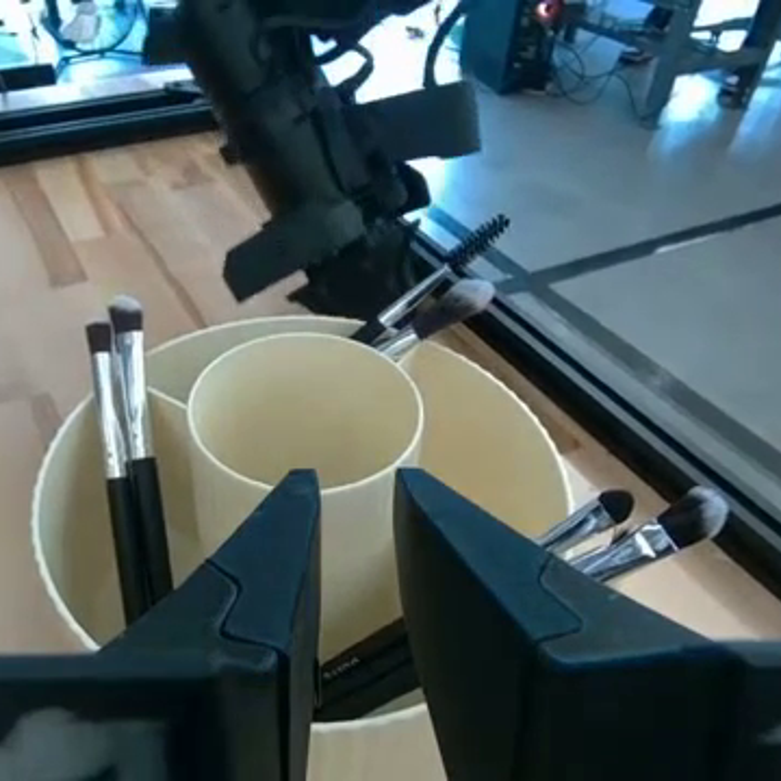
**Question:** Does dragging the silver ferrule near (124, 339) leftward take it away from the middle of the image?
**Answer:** yes

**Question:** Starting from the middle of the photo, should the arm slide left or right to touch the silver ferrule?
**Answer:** left

